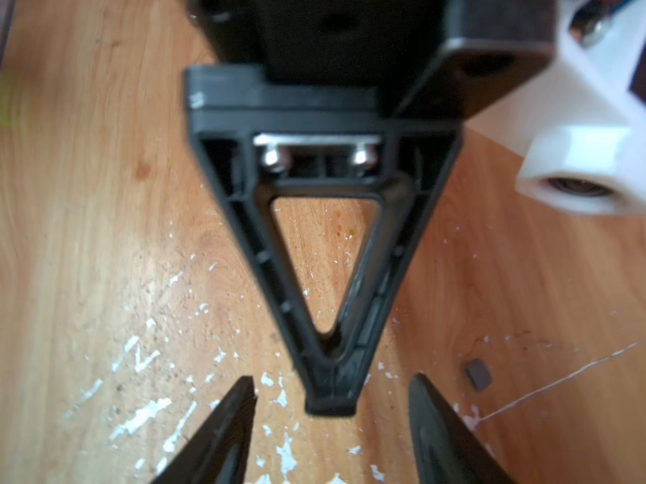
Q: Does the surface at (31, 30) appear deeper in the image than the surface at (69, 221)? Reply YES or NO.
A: YES
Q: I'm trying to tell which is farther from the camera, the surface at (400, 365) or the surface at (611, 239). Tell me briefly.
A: My answer is the surface at (611, 239).
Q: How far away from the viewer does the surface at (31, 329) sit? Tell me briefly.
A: Approximately 0.192 m.
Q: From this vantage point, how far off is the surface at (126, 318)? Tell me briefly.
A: About 0.199 m.
